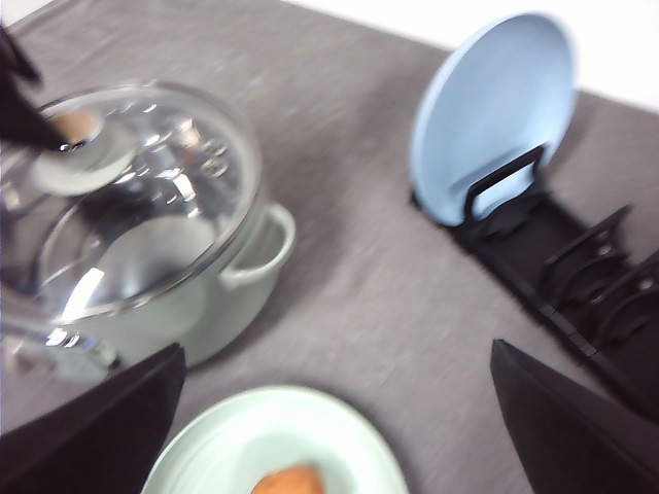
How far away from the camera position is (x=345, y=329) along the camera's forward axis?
441mm

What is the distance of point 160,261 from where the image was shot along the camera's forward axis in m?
0.470

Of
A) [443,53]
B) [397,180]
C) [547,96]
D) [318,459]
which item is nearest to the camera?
[318,459]

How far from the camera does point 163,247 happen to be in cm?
47.9

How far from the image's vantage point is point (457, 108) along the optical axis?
42.0 cm

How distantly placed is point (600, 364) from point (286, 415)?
267 mm

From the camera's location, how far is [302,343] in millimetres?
434

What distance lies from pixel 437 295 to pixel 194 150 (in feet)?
0.892

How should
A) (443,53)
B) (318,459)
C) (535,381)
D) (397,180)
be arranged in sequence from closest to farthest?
1. (535,381)
2. (318,459)
3. (397,180)
4. (443,53)

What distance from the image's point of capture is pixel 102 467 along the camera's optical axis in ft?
0.286

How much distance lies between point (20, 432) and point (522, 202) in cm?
48.9

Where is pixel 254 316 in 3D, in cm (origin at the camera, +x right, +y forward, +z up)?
(-7.5, 42.0, -6.4)

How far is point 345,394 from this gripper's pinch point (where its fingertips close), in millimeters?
300

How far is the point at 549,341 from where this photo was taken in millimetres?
428

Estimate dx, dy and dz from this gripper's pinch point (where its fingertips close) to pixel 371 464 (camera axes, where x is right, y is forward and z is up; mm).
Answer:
(25, 240, -141)

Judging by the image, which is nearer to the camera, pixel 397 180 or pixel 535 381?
pixel 535 381

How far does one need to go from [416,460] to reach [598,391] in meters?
0.170

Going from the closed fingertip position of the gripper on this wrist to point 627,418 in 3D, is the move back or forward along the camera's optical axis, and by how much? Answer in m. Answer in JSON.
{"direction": "back", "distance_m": 0.041}

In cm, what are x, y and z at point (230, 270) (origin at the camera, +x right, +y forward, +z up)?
(-7.9, 34.1, -1.8)

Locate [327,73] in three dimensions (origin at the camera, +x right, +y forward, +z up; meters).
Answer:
(-0.014, 0.669, 0.248)

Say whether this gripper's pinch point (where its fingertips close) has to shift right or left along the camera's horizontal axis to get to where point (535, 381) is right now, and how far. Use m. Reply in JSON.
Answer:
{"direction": "right", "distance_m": 0.040}

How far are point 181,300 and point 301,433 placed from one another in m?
0.151

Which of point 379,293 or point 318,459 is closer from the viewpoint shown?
point 318,459

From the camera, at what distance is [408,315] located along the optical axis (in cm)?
44.7

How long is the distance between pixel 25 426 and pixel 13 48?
0.290 metres

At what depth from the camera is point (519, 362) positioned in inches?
4.16
